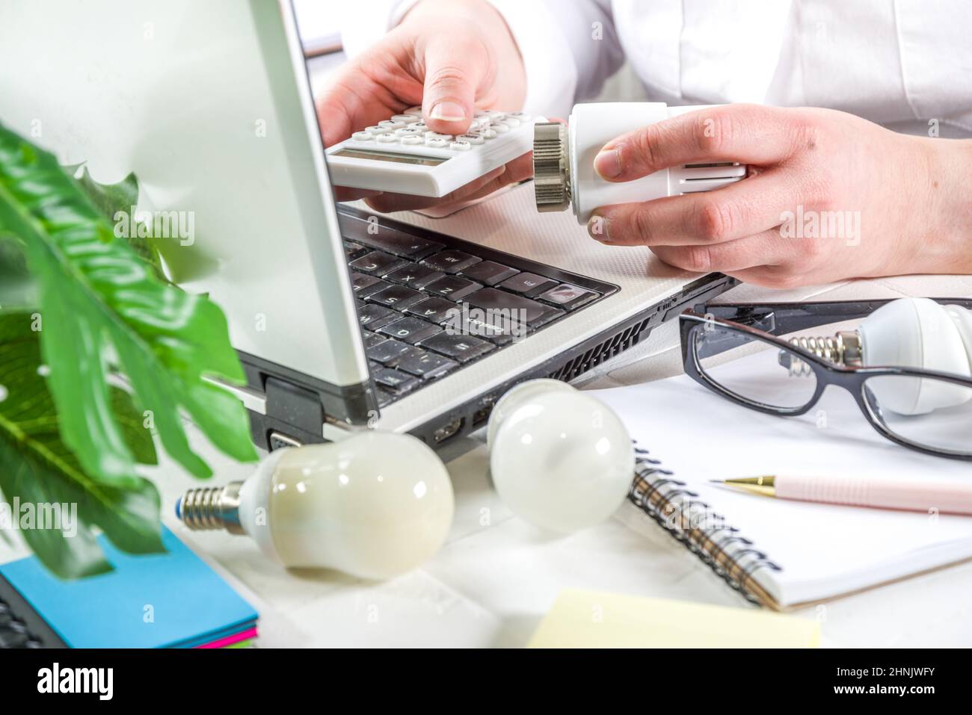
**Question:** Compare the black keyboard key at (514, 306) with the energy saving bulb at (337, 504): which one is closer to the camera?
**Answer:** Pretty sure it's the energy saving bulb.

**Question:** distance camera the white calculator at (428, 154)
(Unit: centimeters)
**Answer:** That's 67.8 centimeters.

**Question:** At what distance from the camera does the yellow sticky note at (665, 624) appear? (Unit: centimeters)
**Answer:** Its depth is about 47.3 centimeters.

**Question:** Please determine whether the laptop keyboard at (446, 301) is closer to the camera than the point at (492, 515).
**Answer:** no

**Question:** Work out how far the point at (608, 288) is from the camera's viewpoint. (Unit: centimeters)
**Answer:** The depth is 63.2 centimeters.

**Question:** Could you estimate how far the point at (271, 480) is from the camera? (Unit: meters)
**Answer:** The depth is 0.500 meters.

